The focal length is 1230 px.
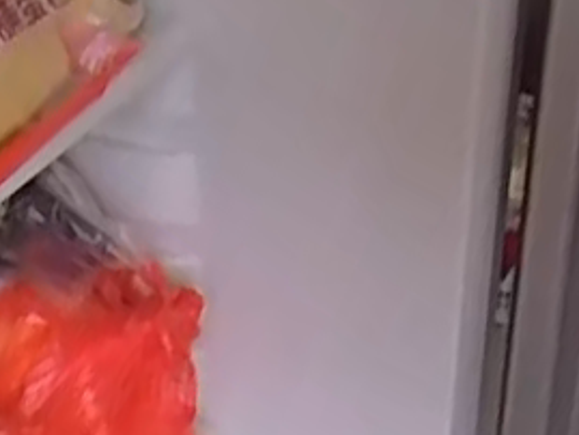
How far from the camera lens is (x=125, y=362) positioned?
458 mm

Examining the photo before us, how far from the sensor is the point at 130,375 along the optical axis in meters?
0.46

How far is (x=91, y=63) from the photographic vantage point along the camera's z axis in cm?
39.3

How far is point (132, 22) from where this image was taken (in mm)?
424

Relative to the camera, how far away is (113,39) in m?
0.40

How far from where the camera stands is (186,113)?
18.40 inches

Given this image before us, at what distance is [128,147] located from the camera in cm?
49.0

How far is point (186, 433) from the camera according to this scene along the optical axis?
1.518 feet

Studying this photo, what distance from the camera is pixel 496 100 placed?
45.4 cm
